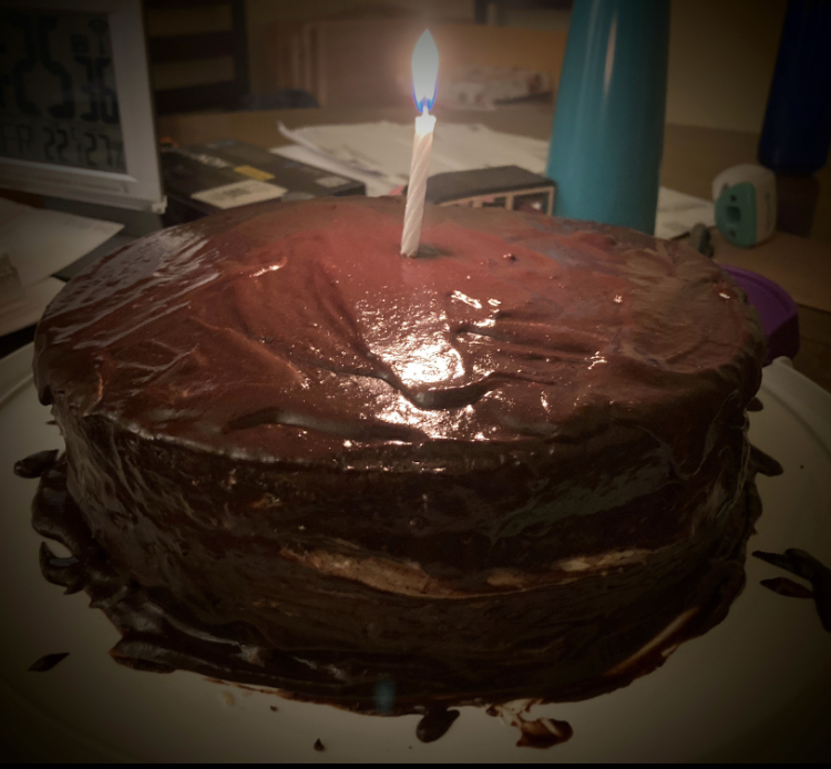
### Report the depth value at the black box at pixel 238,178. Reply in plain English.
About 58.5 cm from the camera.

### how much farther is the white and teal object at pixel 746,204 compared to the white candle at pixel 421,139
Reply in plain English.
Approximately 23.0 cm.

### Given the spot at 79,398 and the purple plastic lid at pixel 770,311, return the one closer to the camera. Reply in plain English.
Closer: the spot at 79,398

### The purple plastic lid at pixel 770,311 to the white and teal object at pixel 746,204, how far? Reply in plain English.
roughly 13.1 cm

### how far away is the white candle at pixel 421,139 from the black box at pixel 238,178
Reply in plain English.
Estimated: 23.1 cm.

